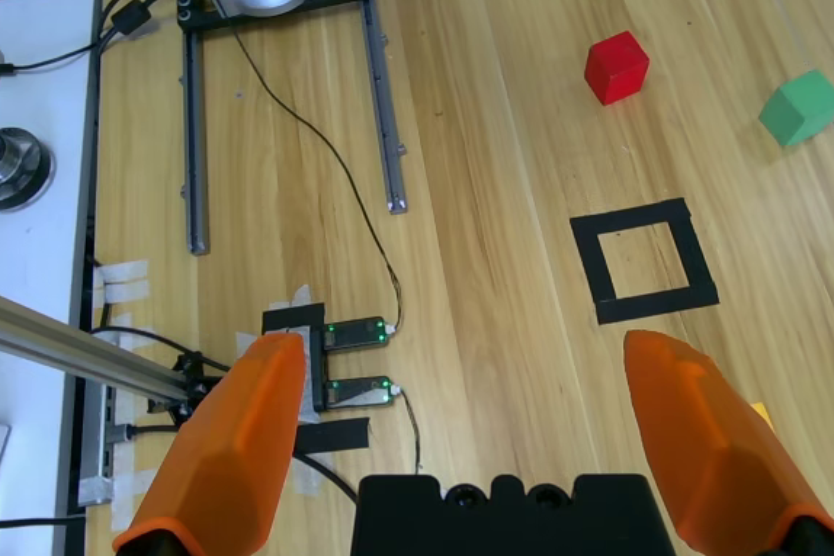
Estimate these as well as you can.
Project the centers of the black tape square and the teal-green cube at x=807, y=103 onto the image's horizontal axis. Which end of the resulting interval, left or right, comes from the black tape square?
Left.
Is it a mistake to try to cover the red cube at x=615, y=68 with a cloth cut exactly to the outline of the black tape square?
No.
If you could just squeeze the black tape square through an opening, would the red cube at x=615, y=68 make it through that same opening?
Yes.
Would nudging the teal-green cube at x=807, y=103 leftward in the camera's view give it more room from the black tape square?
No.
